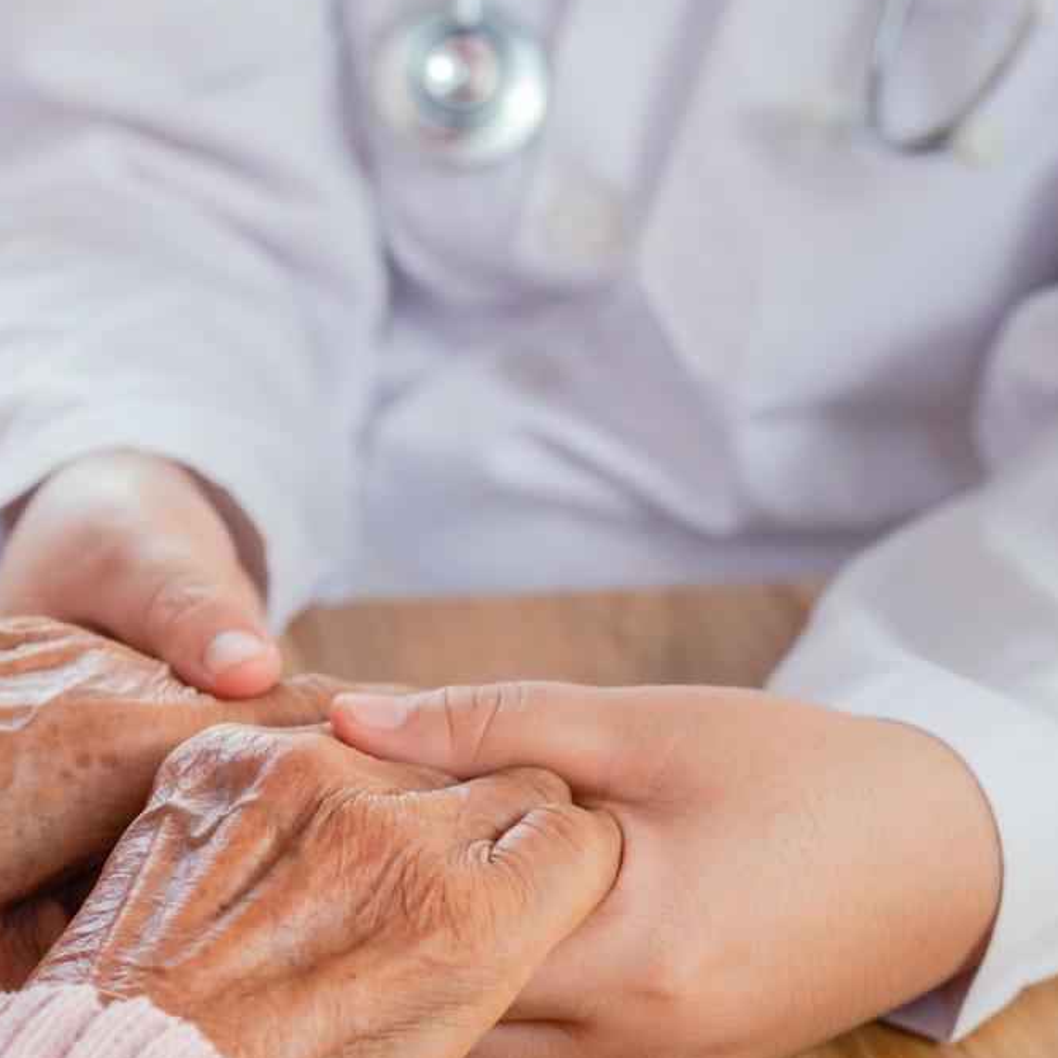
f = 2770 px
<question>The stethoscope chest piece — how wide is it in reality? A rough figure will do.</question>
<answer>about 2 inches</answer>
